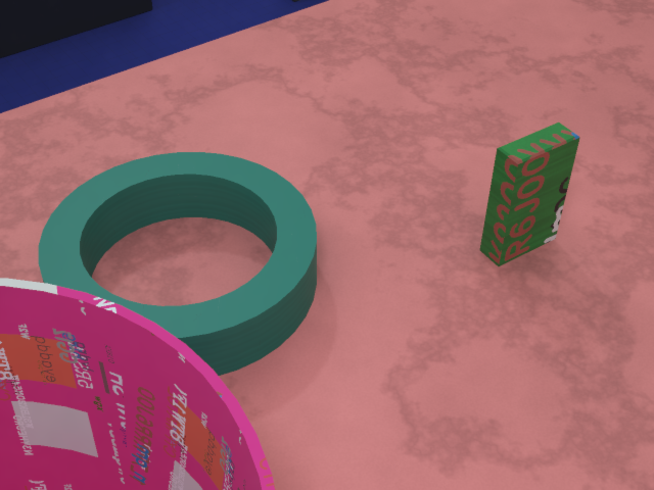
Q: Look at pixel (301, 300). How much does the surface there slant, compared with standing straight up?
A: 0°.
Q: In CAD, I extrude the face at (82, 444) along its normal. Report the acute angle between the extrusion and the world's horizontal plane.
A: 9°.
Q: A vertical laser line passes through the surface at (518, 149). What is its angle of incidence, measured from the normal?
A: 0°.
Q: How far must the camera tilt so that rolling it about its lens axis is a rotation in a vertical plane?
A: 43°.
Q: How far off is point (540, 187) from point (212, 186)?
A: 13.5 centimetres.
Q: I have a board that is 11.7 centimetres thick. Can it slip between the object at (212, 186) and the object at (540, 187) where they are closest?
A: Nope.
